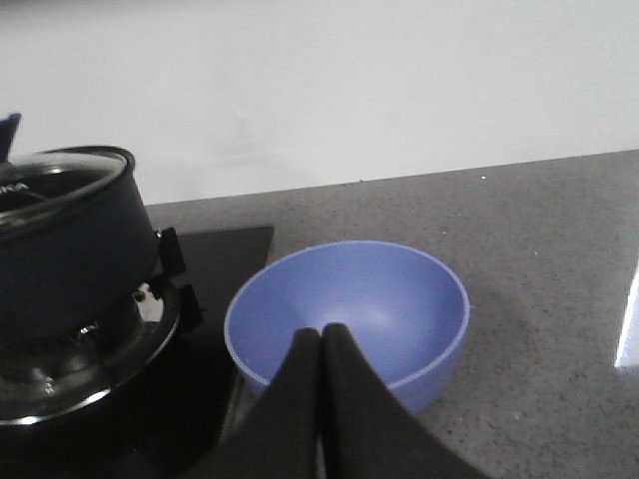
Q: Need depth of the surface at x=102, y=341 from the camera.
[A] 36.0 cm
[B] 79.1 cm
[C] 173.8 cm
[D] 16.4 cm
A: [A] 36.0 cm
Q: Along the viewing direction, how far away is the surface at x=183, y=376?
[A] 143.6 cm
[B] 71.9 cm
[C] 36.0 cm
[D] 286.6 cm
A: [C] 36.0 cm
Q: Which of these is closer to the viewer: the surface at x=537, y=18 or the surface at x=425, y=434?
[A] the surface at x=425, y=434
[B] the surface at x=537, y=18
A: [A] the surface at x=425, y=434
Q: Range to the surface at x=249, y=123?
[A] 60.1 cm
[B] 37.5 cm
[C] 96.5 cm
[D] 23.4 cm
A: [A] 60.1 cm
Q: At what distance from the camera does the surface at x=452, y=301 appear?
[A] 133.0 cm
[B] 30.5 cm
[C] 277.8 cm
[D] 63.7 cm
A: [B] 30.5 cm
Q: What is the distance between the camera and the surface at x=67, y=450?
[A] 64.3 cm
[B] 31.5 cm
A: [B] 31.5 cm
Q: What is the direct line distance between the surface at x=249, y=123 and the surface at x=425, y=434?
[A] 30.6 cm
[B] 56.4 cm
[C] 103.9 cm
[D] 191.2 cm
A: [B] 56.4 cm
